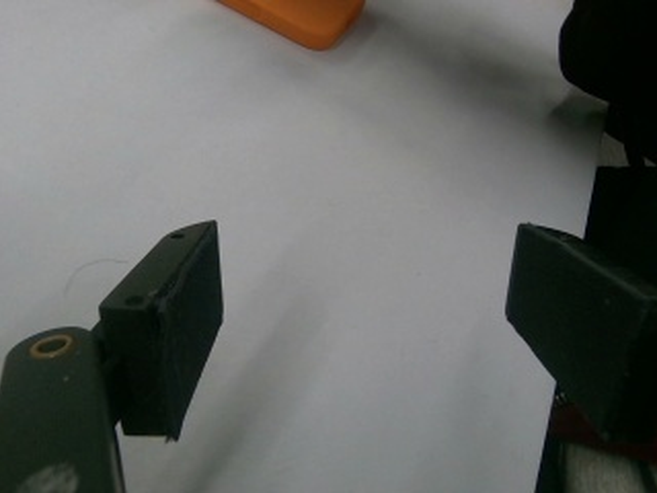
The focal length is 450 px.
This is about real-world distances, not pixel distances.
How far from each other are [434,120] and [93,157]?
0.18 metres

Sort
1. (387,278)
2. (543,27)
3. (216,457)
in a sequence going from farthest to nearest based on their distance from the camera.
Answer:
(543,27) → (387,278) → (216,457)

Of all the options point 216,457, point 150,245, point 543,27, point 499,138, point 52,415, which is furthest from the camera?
point 543,27

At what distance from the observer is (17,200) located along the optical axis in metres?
0.16

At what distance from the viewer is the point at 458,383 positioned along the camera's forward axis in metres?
0.17

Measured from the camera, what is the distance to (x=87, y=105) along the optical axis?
190 mm

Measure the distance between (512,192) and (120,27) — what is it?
221 mm

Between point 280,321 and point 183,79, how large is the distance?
0.435 ft

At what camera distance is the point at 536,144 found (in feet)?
0.88

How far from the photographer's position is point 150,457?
12.7cm

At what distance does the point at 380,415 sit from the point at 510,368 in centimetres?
6.1

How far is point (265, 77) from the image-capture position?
23.4 cm

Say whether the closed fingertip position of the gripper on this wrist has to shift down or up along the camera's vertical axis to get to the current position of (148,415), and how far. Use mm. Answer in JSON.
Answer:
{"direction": "down", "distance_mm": 25}

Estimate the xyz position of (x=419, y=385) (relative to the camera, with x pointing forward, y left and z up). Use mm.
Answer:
(164, -34, -51)

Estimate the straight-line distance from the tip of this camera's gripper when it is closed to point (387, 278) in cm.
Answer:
7.7

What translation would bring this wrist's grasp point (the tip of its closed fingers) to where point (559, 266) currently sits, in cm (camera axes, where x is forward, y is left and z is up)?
(-2.4, -3.8, -0.2)

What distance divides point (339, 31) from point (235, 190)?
0.13 meters

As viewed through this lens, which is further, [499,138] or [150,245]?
[499,138]

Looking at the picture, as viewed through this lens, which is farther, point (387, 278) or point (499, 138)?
point (499, 138)

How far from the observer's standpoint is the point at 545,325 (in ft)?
0.30

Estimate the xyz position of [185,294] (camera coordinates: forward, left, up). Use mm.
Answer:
(77, 25, -8)

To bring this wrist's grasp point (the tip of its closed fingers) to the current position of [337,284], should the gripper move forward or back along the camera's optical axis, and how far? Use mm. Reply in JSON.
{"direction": "forward", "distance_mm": 66}

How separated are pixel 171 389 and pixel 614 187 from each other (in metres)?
0.29

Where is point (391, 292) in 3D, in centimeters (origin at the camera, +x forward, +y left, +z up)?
(18.3, -2.6, -1.9)

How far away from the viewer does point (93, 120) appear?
187mm

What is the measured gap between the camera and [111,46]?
214 millimetres
